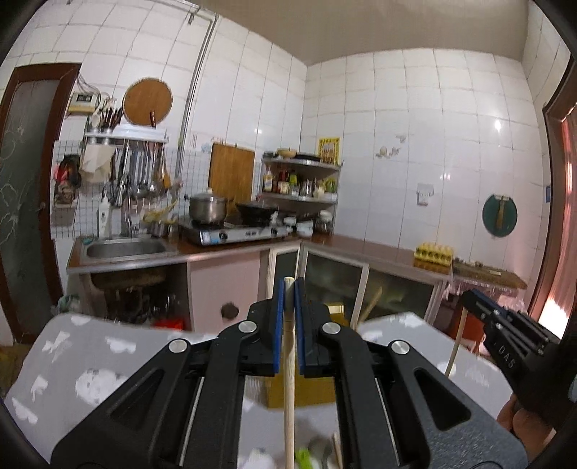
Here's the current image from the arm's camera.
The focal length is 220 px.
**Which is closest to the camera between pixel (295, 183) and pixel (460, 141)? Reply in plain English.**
Looking at pixel (295, 183) and pixel (460, 141), what sits nearer the lens is pixel (460, 141).

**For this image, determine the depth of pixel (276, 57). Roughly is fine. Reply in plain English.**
The depth of pixel (276, 57) is 1.8m.

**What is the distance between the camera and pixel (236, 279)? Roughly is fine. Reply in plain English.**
The photo places pixel (236, 279) at a depth of 1.3m.

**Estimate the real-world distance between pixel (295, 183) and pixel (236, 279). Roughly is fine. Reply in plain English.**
Straight-line distance, pixel (295, 183) to pixel (236, 279): 1.1m.

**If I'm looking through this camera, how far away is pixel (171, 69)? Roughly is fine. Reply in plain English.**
The range from the camera to pixel (171, 69) is 1.1m.

